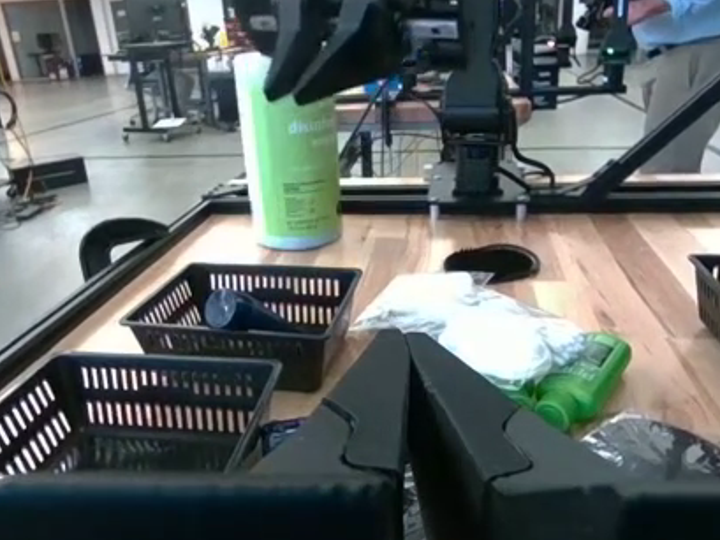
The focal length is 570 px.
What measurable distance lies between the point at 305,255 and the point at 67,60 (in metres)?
5.005

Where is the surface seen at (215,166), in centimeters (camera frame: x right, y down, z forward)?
(-110.9, -79.6, 435.7)

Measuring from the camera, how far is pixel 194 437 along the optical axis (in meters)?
0.361

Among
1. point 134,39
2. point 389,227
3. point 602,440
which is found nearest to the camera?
point 602,440

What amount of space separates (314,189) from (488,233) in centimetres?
21.3

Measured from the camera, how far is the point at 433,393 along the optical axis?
3.13 inches

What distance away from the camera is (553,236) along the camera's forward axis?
26.16 inches

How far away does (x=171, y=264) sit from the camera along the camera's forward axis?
64.7 cm

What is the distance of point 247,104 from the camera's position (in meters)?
0.616

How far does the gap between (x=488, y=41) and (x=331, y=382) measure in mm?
464

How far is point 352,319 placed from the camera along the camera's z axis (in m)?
0.508

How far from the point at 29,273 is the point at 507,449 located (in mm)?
3368

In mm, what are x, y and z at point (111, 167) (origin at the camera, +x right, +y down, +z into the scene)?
(-1973, -811, 4482)

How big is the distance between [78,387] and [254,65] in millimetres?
376

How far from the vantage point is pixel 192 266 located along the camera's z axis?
19.65 inches

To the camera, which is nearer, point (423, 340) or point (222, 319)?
point (423, 340)

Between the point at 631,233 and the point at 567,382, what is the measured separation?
36.3 cm

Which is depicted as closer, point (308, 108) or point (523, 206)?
point (308, 108)

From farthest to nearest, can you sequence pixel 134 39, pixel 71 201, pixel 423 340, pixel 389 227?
1. pixel 134 39
2. pixel 71 201
3. pixel 389 227
4. pixel 423 340

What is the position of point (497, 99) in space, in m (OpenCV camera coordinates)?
(0.162, -0.202, 0.676)

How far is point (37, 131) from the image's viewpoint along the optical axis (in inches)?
180.46

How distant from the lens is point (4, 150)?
13.448ft

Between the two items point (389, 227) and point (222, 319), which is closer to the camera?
point (222, 319)
